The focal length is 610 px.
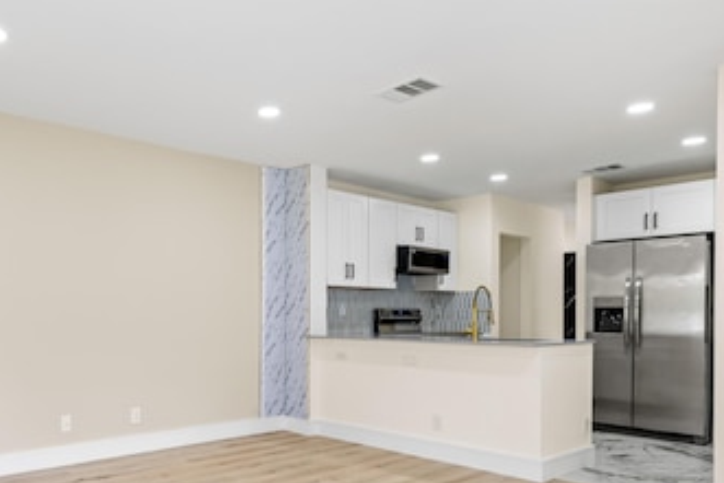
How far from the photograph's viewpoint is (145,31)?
3063 mm

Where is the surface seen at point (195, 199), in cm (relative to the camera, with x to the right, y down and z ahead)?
(-148, -36, 525)

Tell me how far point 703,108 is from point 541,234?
3.95 metres

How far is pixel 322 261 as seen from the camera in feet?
19.6

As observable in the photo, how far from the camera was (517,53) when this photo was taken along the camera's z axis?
12.1 feet

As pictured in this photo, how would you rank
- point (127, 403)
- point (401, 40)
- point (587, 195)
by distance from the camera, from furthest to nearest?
point (587, 195), point (127, 403), point (401, 40)

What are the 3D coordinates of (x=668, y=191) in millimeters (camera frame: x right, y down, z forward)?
(2696, -395, 6360)

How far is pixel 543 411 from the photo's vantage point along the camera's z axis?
4380 millimetres

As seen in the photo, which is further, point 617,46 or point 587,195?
point 587,195

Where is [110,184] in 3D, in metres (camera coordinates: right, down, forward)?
(-2.00, -0.45, 4.60)

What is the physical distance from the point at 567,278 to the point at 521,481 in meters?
4.65

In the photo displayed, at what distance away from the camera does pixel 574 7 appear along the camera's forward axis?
320cm

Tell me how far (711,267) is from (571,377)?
1.96 m

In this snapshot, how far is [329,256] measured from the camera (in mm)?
6066

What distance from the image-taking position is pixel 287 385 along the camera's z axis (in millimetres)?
5795

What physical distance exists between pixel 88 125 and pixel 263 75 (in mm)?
1590

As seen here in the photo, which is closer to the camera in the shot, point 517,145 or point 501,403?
point 501,403

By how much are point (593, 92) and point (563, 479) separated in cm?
256

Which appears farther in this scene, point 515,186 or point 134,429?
point 515,186

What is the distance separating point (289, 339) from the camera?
19.2 ft

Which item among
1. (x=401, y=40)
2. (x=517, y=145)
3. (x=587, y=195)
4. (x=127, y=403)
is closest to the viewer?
(x=401, y=40)

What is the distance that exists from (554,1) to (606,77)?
1.15 meters

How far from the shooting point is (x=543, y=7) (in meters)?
3.18
